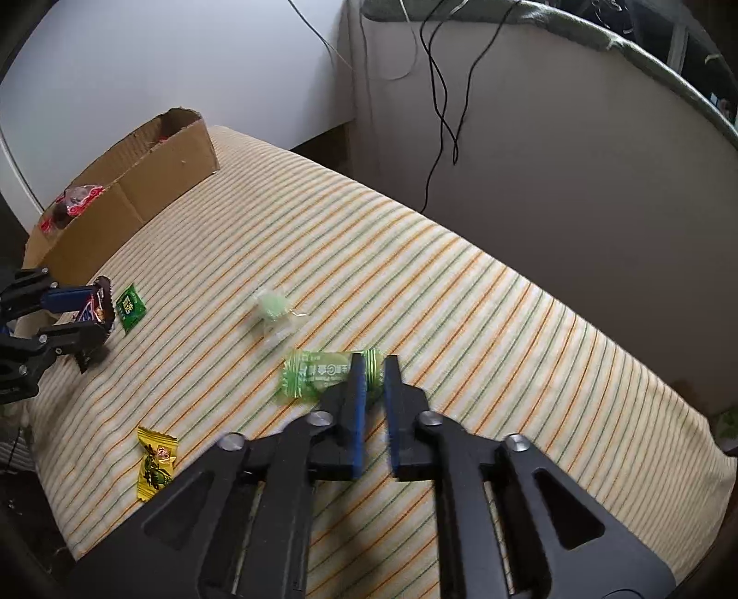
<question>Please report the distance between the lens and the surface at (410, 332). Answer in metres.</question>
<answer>Somewhere near 0.144 metres.</answer>
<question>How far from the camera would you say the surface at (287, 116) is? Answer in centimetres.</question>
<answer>Roughly 45.0 centimetres.</answer>
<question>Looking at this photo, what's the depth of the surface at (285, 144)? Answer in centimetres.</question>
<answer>About 49.0 centimetres.</answer>
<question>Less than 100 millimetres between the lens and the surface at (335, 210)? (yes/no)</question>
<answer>no</answer>
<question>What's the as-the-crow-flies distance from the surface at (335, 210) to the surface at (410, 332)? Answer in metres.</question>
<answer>Best guess: 0.105 metres.</answer>
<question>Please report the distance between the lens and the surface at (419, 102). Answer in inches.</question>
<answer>Approximately 17.0 inches.</answer>
